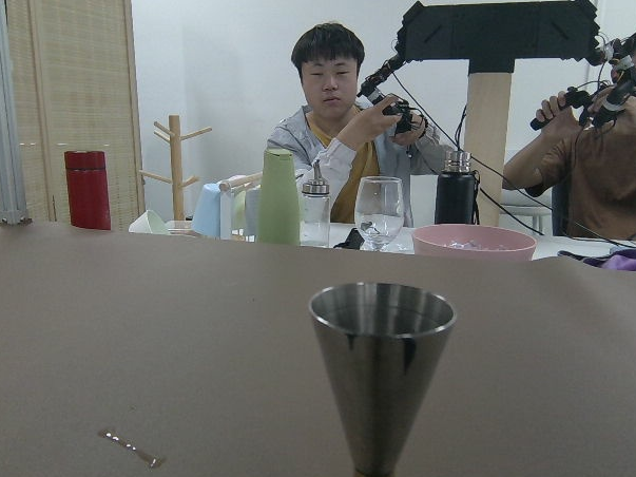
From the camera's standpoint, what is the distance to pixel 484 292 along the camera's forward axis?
52.1 centimetres

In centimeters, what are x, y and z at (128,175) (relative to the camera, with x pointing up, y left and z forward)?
(24.7, 74.7, 192.4)

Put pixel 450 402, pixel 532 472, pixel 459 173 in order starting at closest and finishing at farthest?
pixel 532 472
pixel 450 402
pixel 459 173

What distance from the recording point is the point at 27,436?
0.899 ft

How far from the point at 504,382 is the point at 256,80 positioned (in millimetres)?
2468

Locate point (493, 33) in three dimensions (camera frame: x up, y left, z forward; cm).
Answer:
(46.9, -40.0, 112.2)

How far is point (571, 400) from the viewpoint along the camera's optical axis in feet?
1.051

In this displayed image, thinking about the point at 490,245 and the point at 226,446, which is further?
the point at 490,245

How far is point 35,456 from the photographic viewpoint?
0.257 metres

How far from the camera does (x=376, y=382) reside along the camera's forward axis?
0.472 ft

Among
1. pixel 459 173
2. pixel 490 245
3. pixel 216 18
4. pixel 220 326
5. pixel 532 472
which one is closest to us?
pixel 532 472

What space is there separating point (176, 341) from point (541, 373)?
279 mm

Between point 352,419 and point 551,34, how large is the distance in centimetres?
118.1

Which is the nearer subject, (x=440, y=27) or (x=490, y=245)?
(x=490, y=245)

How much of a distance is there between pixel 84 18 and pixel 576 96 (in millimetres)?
1554

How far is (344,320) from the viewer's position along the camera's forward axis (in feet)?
0.576

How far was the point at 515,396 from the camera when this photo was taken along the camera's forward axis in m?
0.325

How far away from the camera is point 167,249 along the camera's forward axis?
0.677 metres

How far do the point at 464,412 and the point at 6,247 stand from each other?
644 mm

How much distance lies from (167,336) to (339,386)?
0.941 ft

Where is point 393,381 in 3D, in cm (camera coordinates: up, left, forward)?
(-4.2, -2.2, 14.3)

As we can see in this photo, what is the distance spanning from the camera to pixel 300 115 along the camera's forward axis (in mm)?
1511

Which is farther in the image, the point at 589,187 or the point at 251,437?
the point at 589,187
